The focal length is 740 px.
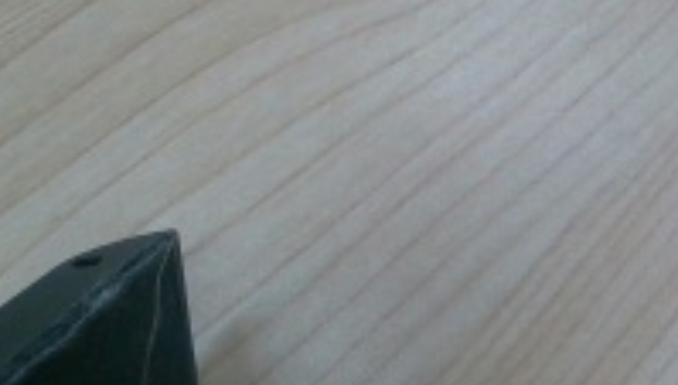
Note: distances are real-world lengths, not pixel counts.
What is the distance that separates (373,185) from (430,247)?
0.044 ft

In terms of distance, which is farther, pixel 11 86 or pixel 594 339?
pixel 11 86

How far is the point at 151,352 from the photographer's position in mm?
82

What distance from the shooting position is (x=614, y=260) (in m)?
0.101

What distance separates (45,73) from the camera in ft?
0.433

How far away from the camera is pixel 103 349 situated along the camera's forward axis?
0.246ft

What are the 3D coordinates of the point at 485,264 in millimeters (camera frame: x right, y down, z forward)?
(21, 10, 104)

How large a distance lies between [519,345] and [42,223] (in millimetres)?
72

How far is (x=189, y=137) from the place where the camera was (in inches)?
4.79

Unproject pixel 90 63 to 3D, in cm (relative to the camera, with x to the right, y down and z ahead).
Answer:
(-3.9, -2.1, 13.2)

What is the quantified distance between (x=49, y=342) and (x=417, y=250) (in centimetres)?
5.2

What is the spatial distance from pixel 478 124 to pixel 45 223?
66 mm

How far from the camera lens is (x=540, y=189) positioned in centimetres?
10.8

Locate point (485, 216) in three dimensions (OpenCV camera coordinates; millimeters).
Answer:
(22, 3, 107)

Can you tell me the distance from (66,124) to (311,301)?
5.1 cm

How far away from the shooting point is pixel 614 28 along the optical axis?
0.119 meters

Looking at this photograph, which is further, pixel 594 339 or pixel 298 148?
pixel 298 148

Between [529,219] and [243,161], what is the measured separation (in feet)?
0.146

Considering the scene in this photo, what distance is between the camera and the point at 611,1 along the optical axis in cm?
12.2

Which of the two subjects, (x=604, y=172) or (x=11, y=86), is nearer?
(x=604, y=172)

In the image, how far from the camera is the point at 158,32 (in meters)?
0.133
